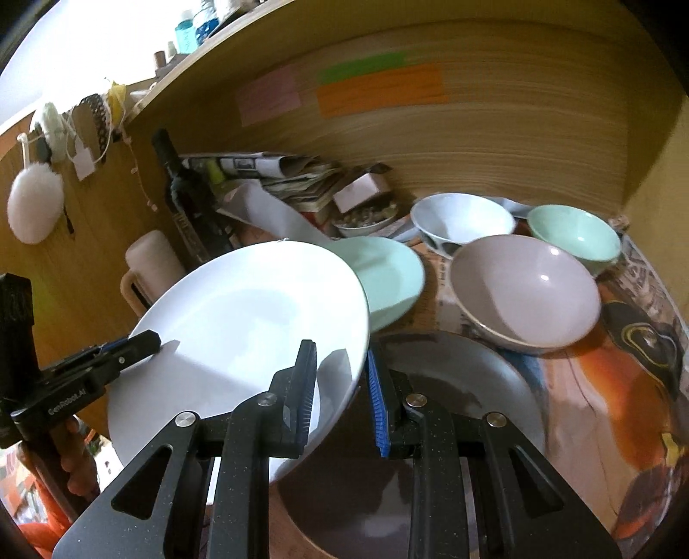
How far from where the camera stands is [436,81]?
278mm

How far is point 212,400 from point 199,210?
0.955ft

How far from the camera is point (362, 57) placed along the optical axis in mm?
291

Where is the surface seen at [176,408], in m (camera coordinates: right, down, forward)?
(-0.103, 0.080, 0.135)

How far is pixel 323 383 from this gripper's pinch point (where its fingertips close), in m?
0.02

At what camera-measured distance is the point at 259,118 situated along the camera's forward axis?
1.398 feet

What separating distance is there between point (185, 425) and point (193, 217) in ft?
1.13

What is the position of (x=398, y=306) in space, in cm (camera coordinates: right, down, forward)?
(6.6, 2.3, 28.1)

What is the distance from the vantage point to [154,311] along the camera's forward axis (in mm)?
189

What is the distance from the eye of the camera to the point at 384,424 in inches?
2.87

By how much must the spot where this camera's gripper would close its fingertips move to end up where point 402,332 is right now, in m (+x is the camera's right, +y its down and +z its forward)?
(0.054, 0.003, 0.089)

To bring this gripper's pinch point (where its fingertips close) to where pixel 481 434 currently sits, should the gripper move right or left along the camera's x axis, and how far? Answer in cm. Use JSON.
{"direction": "right", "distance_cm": 4.2}

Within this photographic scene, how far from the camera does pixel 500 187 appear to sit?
1.124 ft

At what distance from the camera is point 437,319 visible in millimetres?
263

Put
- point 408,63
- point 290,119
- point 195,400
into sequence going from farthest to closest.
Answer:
point 290,119 → point 408,63 → point 195,400

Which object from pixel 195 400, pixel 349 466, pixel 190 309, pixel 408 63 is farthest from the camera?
pixel 408 63

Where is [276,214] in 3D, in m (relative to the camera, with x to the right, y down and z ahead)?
(-0.090, -0.105, 0.379)

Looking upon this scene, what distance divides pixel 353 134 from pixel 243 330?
371 millimetres

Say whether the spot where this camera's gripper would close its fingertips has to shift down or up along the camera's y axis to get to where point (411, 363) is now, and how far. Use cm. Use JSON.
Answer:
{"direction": "down", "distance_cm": 2.9}

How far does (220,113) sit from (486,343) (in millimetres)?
617

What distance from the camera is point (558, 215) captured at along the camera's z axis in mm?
282

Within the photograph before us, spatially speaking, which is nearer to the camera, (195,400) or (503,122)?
(195,400)

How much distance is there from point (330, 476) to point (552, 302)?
0.885 feet

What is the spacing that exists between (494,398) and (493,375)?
0.02 m

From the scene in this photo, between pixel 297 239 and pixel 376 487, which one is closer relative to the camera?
pixel 376 487

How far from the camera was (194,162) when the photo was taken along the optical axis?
1.246 feet
